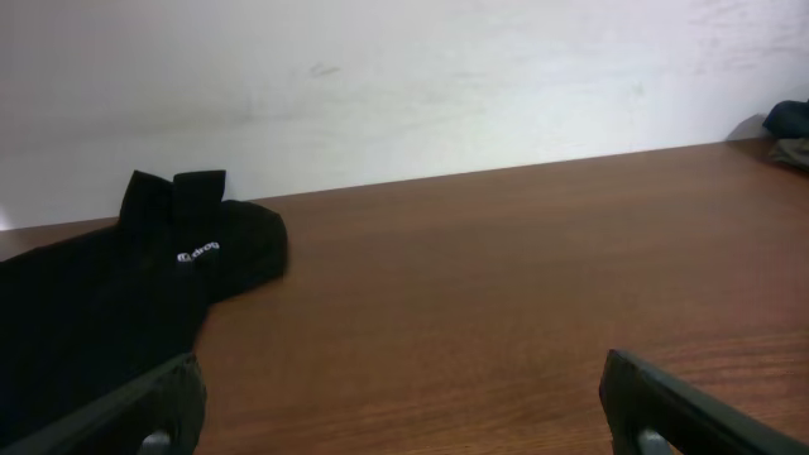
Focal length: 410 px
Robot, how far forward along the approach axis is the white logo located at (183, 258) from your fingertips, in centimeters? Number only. 32.0
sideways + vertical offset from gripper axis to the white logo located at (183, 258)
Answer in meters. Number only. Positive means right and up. -0.245, -0.157
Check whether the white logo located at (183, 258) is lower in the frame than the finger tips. no
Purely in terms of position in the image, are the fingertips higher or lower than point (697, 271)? lower
